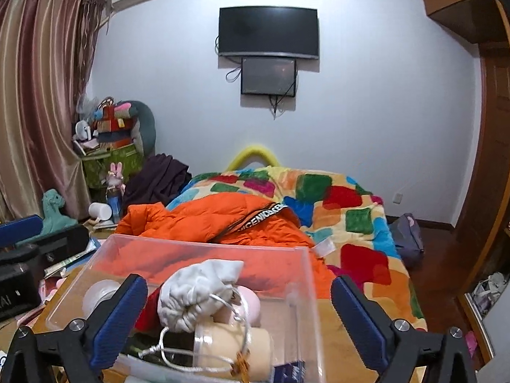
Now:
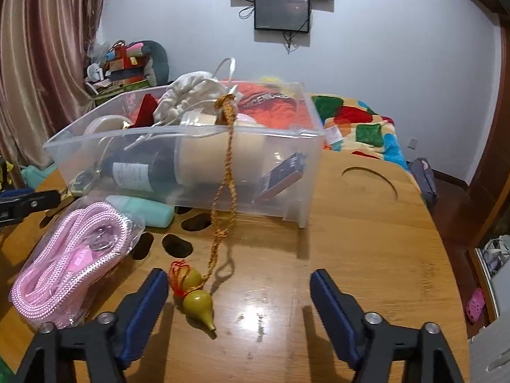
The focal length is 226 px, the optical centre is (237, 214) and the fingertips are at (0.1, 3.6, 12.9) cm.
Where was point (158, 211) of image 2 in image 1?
out of view
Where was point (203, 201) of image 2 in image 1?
out of view
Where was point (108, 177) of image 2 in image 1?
[123, 361]
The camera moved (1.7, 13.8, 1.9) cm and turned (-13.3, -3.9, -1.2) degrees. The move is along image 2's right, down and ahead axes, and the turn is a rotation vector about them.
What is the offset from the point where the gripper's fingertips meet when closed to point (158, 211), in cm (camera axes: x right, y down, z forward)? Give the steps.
Same point in image 1: out of view, so can't triangulate
Depth ≈ 16.9 cm
Right of the camera ≈ -6.2 cm
Down from the camera ≈ -0.3 cm
From the fingertips = (right, down, depth) - fingertips = (-6.2, -0.3, 16.9) - (0.1, 3.6, 12.9) = (-6.3, -3.9, 4.0) cm
Would closing now pinch that exact spot? no
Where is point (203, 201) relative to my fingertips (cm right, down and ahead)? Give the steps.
Same point in image 1: out of view, so can't triangulate
Depth ≈ 17.7 cm
Right of the camera = (x - centre x) × depth / focal length = (203 - 237) × 17.7 / 226 = -2.7 cm
Down from the camera = (y - centre y) × depth / focal length = (201 - 214) × 17.7 / 226 = -1.0 cm
From the fingertips = (right, down, depth) - fingertips = (-2.7, -1.0, 17.7) - (0.1, 3.6, 12.9) = (-2.8, -4.6, 4.8) cm
Would closing now pinch that exact spot? no
